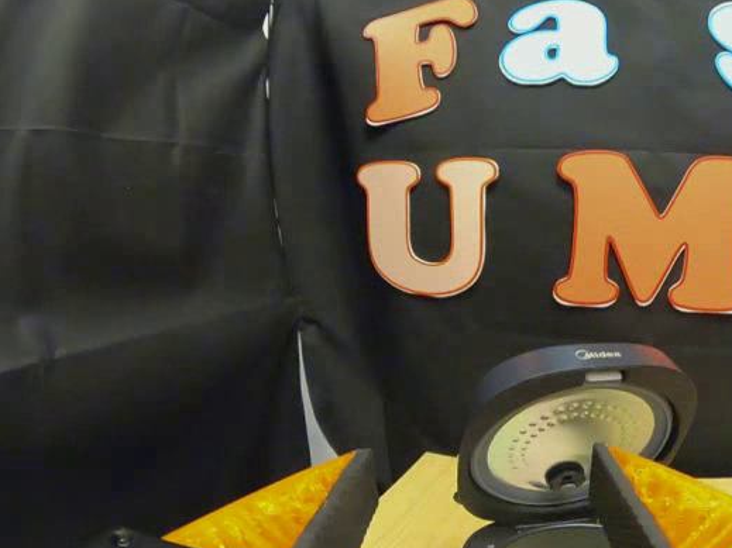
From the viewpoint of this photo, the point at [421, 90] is 83.9 cm away.
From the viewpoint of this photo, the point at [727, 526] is 6.6 cm away.
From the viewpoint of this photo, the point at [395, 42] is 85.8 cm away.
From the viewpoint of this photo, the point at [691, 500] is 8.4 cm away.
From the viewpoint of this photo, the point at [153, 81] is 76.0 cm away.
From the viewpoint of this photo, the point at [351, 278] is 103.5 cm away.
